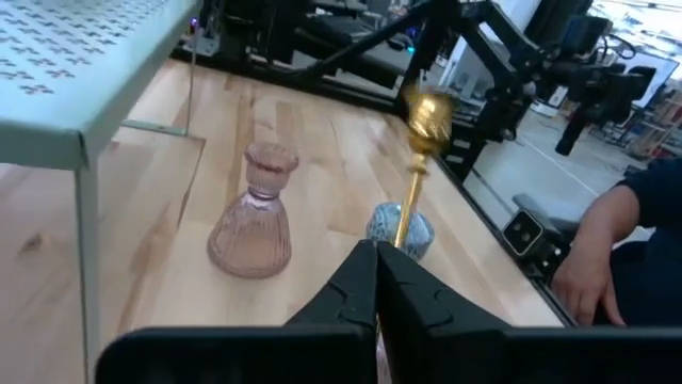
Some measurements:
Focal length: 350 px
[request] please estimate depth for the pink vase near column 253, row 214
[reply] The pink vase near column 253, row 214 appears at a camera distance of 0.273 metres.
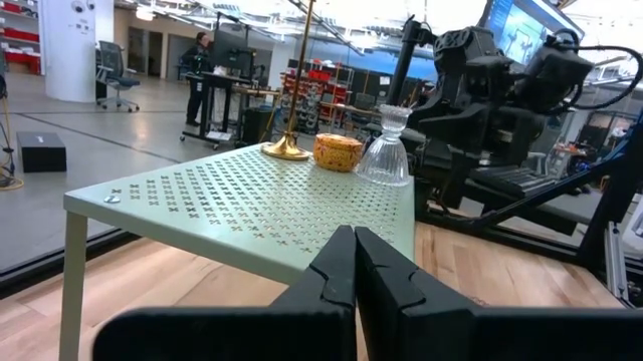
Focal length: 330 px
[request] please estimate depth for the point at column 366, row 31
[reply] The point at column 366, row 31 appears at a camera distance of 4.025 metres.
